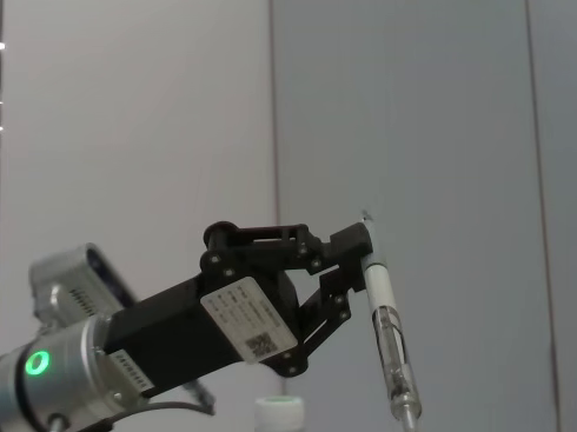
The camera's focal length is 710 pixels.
Is pixel x=399, y=192 less than 1 m from the camera? Answer in JSON. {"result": true}
Is pixel x=164, y=100 less than 2 m from the camera? Answer in JSON. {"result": true}
Is pixel x=198, y=212 less than 1.5 m from the camera? Answer in JSON. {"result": true}
Is pixel x=478, y=372 less than 0.4 m from the camera? Answer in JSON. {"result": false}
Is pixel x=486, y=51 less than 0.3 m from the camera? Answer in JSON. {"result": false}
